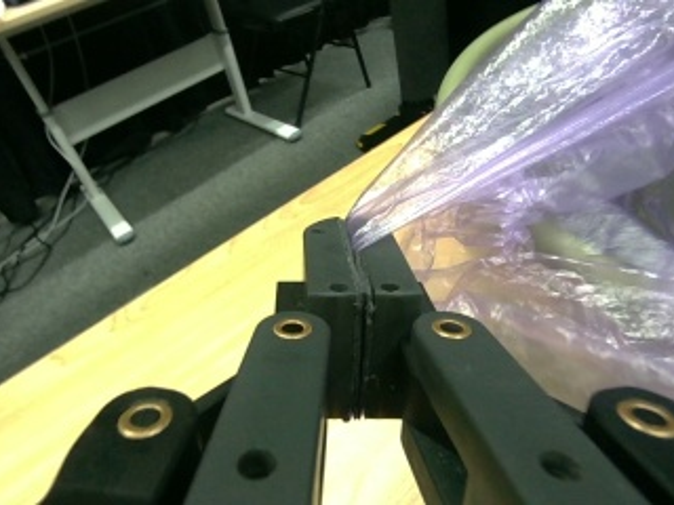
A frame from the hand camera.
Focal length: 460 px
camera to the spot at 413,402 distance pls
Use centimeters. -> 7.9
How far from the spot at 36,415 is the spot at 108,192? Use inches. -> 66.2
